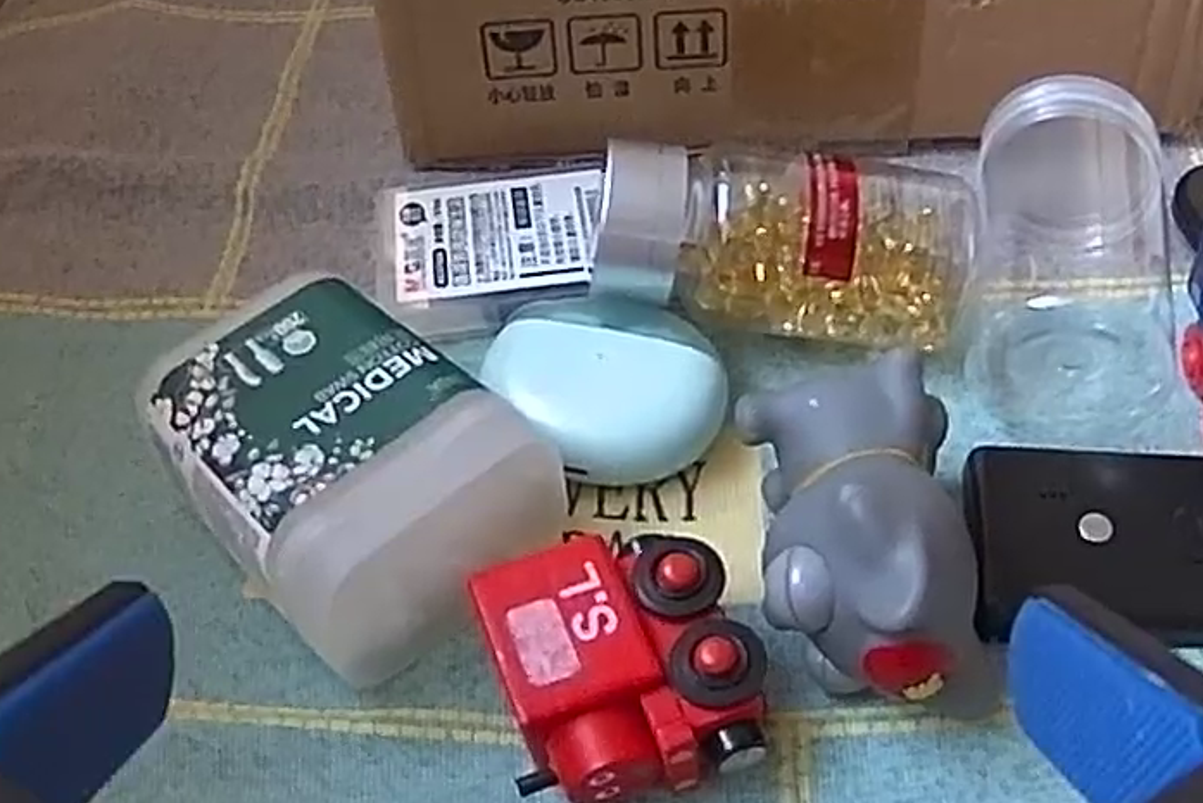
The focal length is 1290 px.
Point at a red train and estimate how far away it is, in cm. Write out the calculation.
Pixel: (632, 686)
Opposite edges: (506, 693), (751, 632)
Span in pixels = √((751 - 506)² + (693 - 632)²) = 252 px
Real span ≈ 4.8 cm
Distance from the camera = focal length · real span / span in pixels = 1290 · 4.8 / 252 = 24.6 cm
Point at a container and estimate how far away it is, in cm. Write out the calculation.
Pixel: (335, 453)
Opposite edges: (239, 560), (453, 365)
Span in pixels = √((453 - 239)² + (560 - 365)²) = 290 px
Real span ≈ 6.2 cm
Distance from the camera = focal length · real span / span in pixels = 1290 · 6.2 / 290 = 27.6 cm
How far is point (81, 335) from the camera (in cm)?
34.7
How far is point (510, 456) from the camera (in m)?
0.260
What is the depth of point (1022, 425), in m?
0.309
